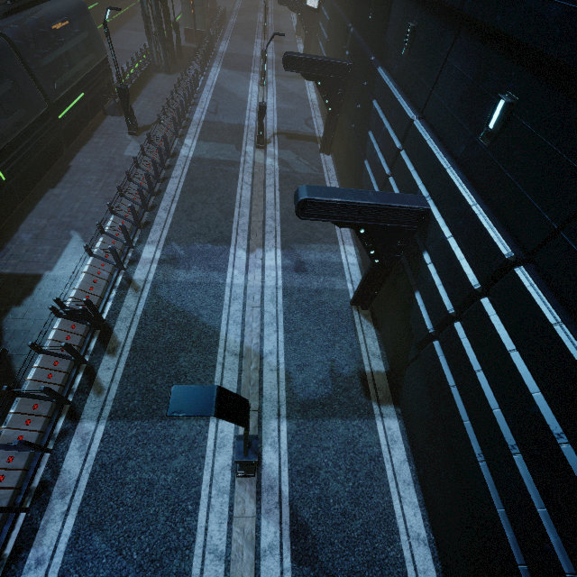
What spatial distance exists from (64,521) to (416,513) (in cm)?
864

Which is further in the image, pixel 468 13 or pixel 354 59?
pixel 354 59

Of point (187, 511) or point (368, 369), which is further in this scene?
point (368, 369)

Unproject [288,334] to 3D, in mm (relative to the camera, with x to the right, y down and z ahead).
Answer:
(-16, 1647, 10438)

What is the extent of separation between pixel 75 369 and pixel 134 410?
7.41 ft

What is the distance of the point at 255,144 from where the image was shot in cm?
1861

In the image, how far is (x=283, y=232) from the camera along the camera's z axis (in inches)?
542

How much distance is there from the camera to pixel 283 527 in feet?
23.4

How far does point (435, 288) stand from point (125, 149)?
17676 mm

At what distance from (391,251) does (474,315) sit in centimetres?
341

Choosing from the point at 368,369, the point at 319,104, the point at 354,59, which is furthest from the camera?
the point at 319,104

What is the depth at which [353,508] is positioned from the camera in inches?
297

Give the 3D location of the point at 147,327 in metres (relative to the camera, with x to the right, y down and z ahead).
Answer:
(-4.84, 1.35, 9.90)

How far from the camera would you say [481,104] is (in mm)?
6410

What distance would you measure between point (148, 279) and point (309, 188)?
7315 millimetres

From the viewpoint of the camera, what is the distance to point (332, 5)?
20.3 metres

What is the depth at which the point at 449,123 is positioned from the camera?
748cm

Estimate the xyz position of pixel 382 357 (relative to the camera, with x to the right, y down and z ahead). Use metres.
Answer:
(3.38, 2.47, 10.34)

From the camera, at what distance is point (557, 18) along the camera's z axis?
182 inches

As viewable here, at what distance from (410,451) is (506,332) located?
16.8ft

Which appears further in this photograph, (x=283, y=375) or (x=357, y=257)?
(x=357, y=257)

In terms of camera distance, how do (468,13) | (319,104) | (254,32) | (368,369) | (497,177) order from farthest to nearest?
(254,32) → (319,104) → (368,369) → (468,13) → (497,177)

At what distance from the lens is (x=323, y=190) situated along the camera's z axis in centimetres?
753
